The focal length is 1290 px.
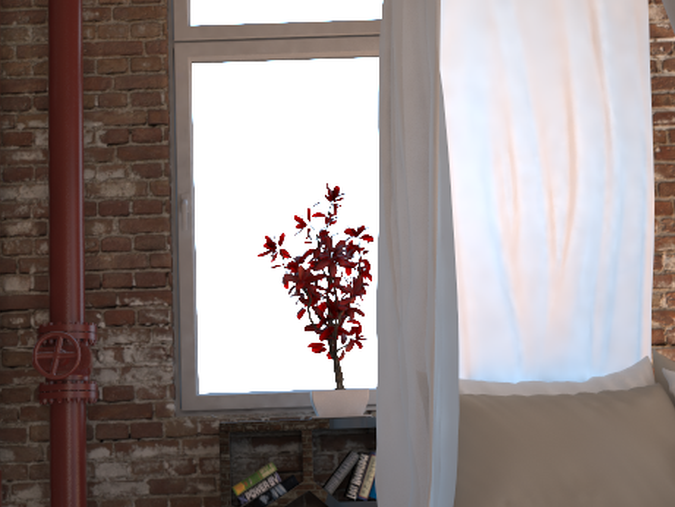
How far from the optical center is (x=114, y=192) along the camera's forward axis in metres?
4.63

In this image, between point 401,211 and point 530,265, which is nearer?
point 401,211

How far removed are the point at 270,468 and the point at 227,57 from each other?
61.8 inches

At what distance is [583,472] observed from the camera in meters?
2.95

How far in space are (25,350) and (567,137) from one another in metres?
2.13

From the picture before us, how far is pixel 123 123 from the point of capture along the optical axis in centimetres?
468

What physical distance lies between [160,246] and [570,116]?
1.75 meters

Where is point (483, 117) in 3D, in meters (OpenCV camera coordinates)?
(0.39, -0.36, 3.46)

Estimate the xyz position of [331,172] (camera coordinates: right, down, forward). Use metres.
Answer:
(-0.02, -0.30, 4.79)

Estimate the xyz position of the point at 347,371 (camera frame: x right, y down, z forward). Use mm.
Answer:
(38, 425, 4672)

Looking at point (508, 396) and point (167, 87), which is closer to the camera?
point (508, 396)

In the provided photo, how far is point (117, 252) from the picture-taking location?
4.60m

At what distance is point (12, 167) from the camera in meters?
4.62

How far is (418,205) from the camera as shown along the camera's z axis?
2.98 meters

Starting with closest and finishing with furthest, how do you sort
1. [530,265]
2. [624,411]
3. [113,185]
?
1. [624,411]
2. [530,265]
3. [113,185]

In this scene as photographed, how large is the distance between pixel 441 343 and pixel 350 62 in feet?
7.66

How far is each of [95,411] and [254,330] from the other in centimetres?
63

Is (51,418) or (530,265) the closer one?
(530,265)

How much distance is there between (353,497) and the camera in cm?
423

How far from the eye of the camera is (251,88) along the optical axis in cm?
482

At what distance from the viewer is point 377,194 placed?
479cm

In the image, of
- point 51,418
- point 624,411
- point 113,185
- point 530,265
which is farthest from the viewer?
point 113,185

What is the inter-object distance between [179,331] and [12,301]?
0.61 metres
